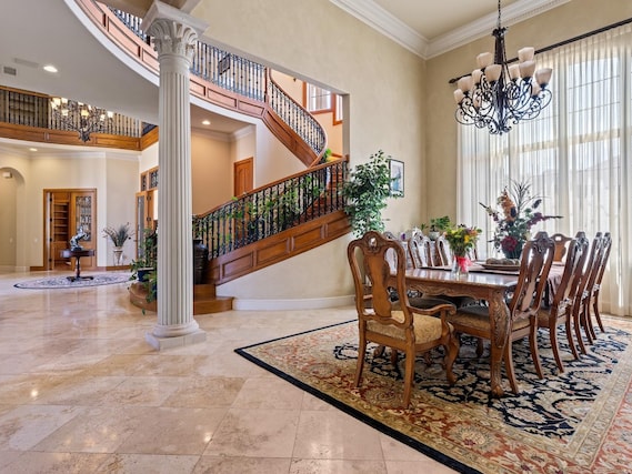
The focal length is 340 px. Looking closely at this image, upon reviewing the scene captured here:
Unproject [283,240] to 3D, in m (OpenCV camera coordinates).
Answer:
(-0.48, 0.05, 5.10)

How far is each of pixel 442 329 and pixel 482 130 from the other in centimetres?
478

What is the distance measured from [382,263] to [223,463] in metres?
1.36

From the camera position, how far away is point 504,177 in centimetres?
562

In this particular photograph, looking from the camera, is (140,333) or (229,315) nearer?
(140,333)

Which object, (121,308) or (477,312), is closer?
(477,312)

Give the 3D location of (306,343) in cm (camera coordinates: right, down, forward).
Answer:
(-10, 108, 345)

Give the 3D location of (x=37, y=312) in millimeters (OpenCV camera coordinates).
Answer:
(-3969, 1077, 4922)

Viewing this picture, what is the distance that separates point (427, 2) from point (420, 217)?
142 inches

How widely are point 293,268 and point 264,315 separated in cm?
84

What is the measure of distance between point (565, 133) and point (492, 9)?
2.46 m

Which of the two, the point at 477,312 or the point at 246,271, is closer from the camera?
the point at 477,312

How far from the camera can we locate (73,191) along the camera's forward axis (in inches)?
417

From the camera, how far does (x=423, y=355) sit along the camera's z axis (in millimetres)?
2997

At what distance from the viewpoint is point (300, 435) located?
186 centimetres

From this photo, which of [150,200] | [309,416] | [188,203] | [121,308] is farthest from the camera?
[150,200]

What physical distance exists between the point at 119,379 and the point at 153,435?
0.96 m

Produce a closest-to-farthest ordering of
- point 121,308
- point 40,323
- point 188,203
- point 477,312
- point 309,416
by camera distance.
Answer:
point 309,416 → point 477,312 → point 188,203 → point 40,323 → point 121,308

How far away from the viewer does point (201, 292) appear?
5.07m

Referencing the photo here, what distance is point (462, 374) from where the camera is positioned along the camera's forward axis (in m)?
2.67

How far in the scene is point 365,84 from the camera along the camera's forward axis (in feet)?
19.1

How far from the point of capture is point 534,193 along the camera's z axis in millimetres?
5249

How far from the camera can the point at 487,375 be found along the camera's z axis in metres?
2.62
